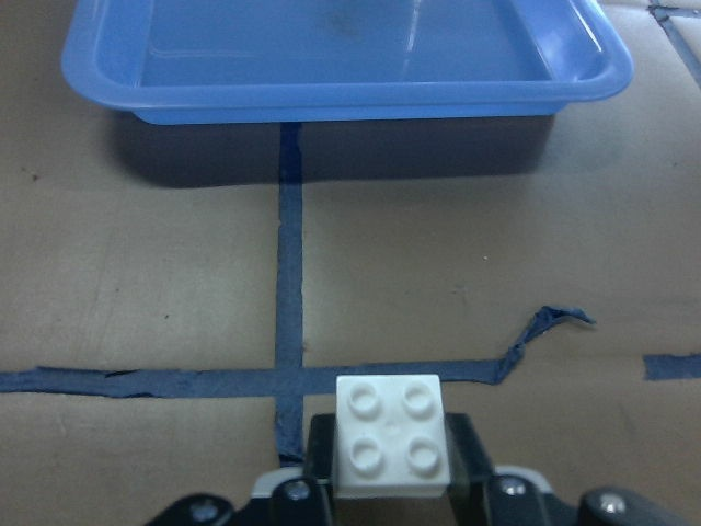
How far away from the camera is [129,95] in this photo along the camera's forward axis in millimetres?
204

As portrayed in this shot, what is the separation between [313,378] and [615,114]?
0.716 ft

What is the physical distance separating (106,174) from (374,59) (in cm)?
15.2

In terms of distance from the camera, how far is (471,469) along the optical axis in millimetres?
124

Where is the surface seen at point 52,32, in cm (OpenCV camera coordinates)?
(-16.7, -12.5, 27.6)

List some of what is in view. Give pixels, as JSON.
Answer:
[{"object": "tray", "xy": [328, 78]}]

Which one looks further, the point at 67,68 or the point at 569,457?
the point at 67,68

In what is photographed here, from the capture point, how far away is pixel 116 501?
0.157m

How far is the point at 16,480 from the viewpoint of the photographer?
158 mm

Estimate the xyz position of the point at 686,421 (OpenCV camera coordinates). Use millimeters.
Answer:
(121, 60, 185)

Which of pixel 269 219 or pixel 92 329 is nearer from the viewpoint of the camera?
pixel 92 329

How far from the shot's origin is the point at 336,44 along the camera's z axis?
0.941ft

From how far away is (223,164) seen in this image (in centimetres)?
23.3

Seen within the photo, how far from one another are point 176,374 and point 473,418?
0.107m

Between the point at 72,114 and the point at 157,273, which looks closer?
the point at 157,273

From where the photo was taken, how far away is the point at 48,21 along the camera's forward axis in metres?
0.281

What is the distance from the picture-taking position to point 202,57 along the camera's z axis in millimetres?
271

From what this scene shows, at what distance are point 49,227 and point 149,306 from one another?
59 mm
